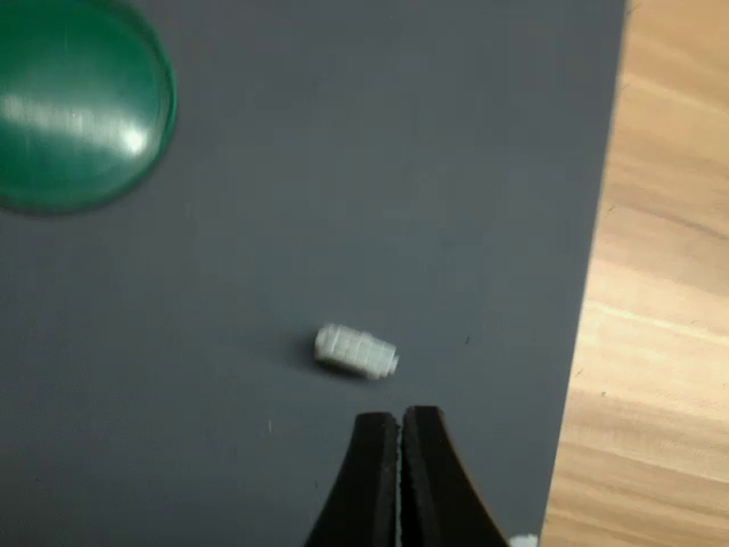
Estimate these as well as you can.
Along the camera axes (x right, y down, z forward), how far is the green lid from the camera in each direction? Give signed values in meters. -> (-0.099, -0.068, 0.248)
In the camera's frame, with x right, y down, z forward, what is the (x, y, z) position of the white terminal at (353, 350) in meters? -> (-0.004, 0.027, 0.242)
